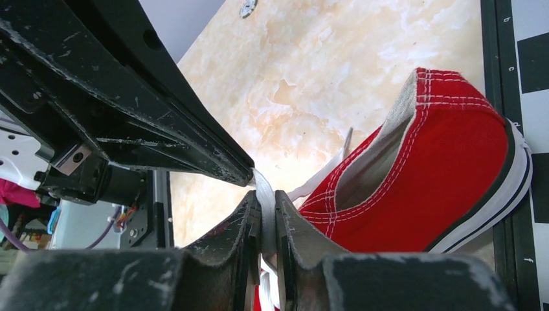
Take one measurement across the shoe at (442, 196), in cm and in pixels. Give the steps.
Real size ≈ 7.4 cm
Edges: (370, 136), (483, 231)
Size in the image = sqrt((483 - 370)^2 + (231 - 136)^2) = 148 px
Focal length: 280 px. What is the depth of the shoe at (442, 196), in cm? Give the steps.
Distance from the camera = focal length * real size / size in the image = 280 * 7.4 / 148 = 14.0 cm
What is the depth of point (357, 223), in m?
0.152
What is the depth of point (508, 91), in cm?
16.0
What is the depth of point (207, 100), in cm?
45.5
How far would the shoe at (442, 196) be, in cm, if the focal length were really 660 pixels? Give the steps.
Distance from the camera = focal length * real size / size in the image = 660 * 7.4 / 148 = 33.0 cm
